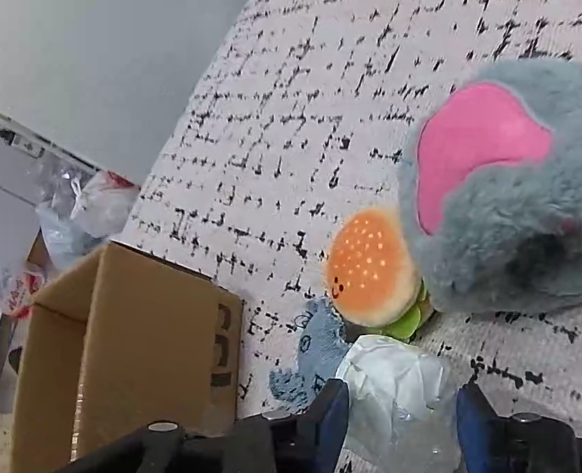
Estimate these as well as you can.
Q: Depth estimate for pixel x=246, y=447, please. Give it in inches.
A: about 3.3 inches
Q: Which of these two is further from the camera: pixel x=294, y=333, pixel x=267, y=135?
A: pixel x=267, y=135
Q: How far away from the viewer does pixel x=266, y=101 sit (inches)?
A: about 15.5 inches
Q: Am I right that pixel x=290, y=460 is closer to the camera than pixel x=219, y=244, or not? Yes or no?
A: yes
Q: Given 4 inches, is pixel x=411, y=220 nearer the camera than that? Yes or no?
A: no
